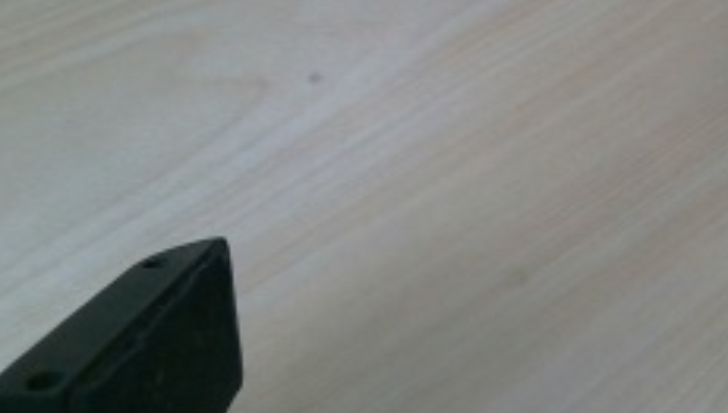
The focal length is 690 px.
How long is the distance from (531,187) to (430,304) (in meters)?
0.049

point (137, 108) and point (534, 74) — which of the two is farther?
point (534, 74)

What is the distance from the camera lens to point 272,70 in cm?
20.3

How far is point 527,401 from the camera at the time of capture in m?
0.201

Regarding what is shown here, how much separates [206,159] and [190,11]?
0.042 m

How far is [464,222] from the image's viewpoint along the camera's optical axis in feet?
0.676

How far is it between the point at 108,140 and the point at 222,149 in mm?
29

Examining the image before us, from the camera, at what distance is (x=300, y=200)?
0.651 ft

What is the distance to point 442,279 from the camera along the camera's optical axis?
0.663 ft

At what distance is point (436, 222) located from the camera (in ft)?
0.671

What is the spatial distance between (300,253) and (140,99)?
0.196 ft

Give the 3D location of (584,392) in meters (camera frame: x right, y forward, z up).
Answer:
(0.069, 0.204, -0.058)

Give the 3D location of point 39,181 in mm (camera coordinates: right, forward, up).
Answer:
(-82, 188, 6)

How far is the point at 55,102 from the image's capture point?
0.191 metres

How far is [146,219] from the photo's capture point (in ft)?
0.625

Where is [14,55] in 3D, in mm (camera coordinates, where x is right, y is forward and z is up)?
(-89, 191, 39)

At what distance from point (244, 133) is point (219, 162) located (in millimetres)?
11

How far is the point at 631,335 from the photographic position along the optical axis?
210 millimetres

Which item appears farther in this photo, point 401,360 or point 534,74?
point 534,74

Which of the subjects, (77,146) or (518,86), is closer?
(77,146)
